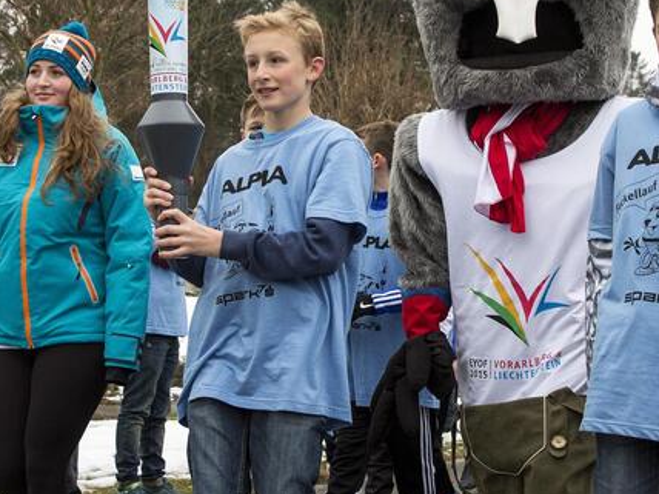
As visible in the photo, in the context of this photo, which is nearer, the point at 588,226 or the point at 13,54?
the point at 588,226

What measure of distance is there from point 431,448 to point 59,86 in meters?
2.45

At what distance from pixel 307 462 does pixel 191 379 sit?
0.45 metres

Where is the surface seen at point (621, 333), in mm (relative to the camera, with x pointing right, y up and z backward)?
(735, -217, -3485)

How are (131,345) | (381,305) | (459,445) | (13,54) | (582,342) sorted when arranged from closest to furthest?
(582,342) → (131,345) → (381,305) → (459,445) → (13,54)

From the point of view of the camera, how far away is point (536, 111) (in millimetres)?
4003

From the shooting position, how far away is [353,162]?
4.27m

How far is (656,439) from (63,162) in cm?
230

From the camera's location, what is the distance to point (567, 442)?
3.69 meters

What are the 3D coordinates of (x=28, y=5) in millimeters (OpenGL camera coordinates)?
(-5392, 4334, -23961)

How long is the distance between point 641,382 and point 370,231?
3153mm

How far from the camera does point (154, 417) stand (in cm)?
816

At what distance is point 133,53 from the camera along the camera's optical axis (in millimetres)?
25225

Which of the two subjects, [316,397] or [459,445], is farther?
[459,445]

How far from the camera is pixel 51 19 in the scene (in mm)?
23822

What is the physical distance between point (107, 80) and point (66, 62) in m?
20.0

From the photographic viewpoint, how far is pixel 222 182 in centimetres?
445

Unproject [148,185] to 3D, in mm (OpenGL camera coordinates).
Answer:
(-546, 186, -4061)

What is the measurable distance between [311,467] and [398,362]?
435mm

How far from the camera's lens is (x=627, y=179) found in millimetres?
3586

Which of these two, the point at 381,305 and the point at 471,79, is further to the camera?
the point at 381,305

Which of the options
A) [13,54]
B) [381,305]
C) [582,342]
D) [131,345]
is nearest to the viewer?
[582,342]

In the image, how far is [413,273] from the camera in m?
4.12
